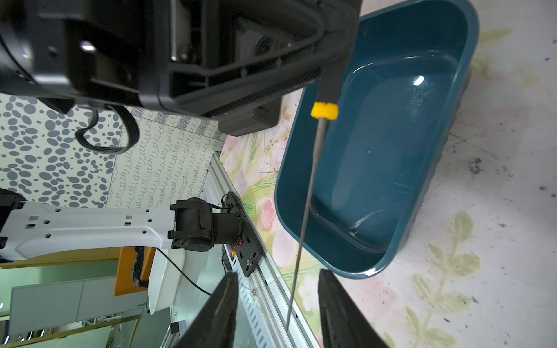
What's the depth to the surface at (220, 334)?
Looks like 6.7 centimeters.

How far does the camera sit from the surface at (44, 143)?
Roughly 45.5 centimeters from the viewpoint.

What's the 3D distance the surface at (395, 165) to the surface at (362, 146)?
That's roughly 4.7 centimeters.

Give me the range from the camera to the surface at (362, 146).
The camera is 25.4 centimeters from the surface at (362, 146).

